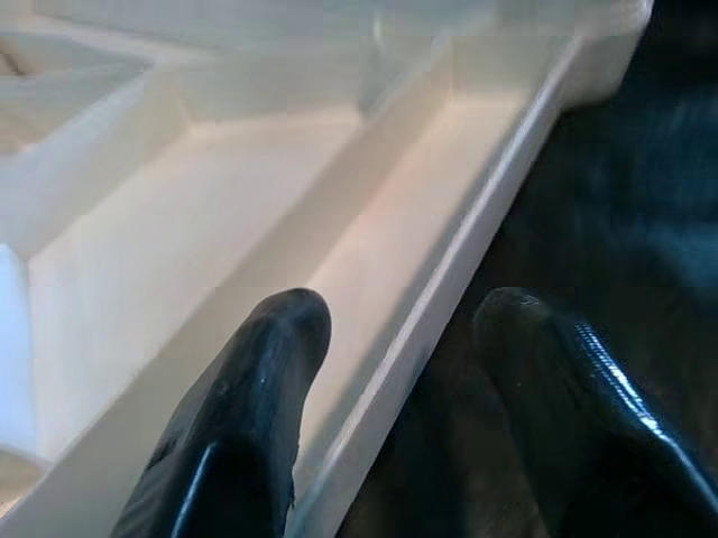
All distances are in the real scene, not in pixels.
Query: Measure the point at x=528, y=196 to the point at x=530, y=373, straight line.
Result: 10.5 cm
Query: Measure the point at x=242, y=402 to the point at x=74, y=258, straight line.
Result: 18.0 cm
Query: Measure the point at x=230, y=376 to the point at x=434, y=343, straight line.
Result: 7.5 cm
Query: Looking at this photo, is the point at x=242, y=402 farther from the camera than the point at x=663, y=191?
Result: no
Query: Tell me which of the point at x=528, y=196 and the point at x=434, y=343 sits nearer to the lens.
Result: the point at x=434, y=343
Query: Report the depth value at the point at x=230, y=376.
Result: 6.4 cm
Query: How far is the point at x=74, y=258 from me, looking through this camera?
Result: 20.0 cm
